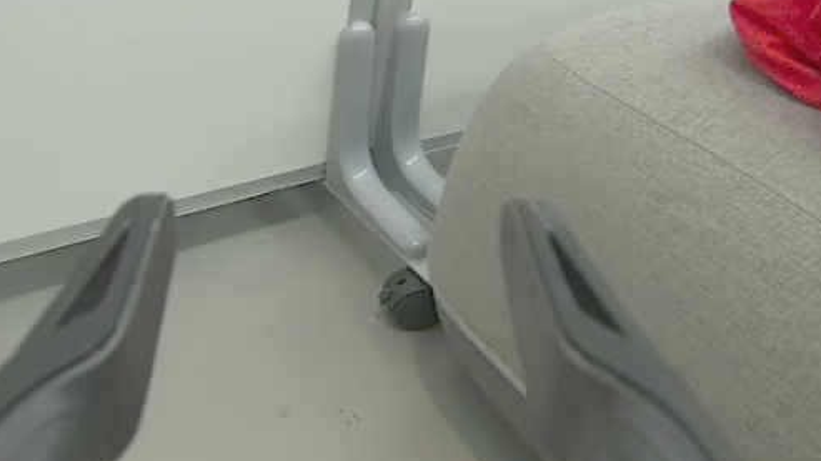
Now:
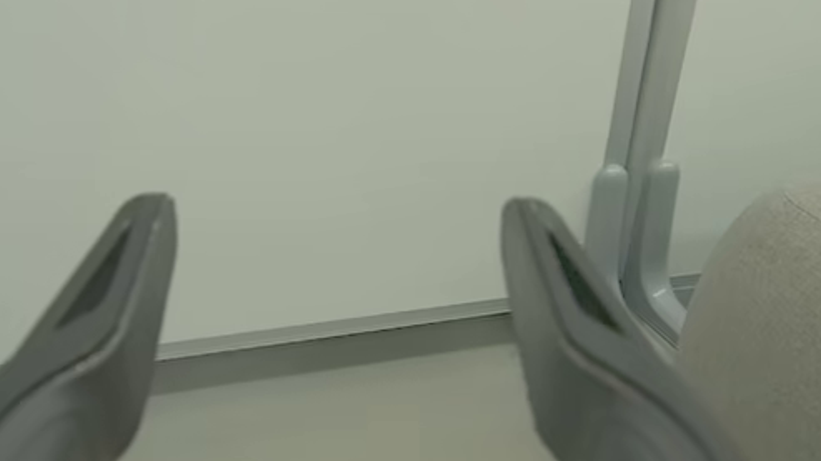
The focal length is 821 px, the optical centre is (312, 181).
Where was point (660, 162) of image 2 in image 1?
[408, 15]
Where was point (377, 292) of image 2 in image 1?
[92, 192]
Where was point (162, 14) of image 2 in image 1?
out of view
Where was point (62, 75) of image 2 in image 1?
out of view
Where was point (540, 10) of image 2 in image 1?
out of view
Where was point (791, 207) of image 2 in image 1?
[556, 66]
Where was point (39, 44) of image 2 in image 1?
out of view
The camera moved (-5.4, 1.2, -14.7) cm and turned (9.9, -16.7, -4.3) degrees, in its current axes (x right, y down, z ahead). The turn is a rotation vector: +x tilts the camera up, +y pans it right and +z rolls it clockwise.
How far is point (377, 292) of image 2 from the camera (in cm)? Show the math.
In image 1: (92, 192)
Lens distortion: small
Without the rotation = (92, 192) rotated by (-9.9, 16.7, 4.3) degrees = (330, 326)
Shift in x = 330 − 377 = -47 px
Pixels from centre = 330 − 312 = 18 px
Depth = (focal length × move right − pixels from centre × move ahead) ÷ shift = (821 × (-5.4) − 18 × (-14.7)) ÷ (-47) = (-4433.4 − (-264.6)) ÷ (-47) = -4168.8 ÷ (-47) = 88.7 cm
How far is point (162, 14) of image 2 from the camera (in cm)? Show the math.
In image 1: out of view, so can't triangulate
Depth ≈ 71.2 cm
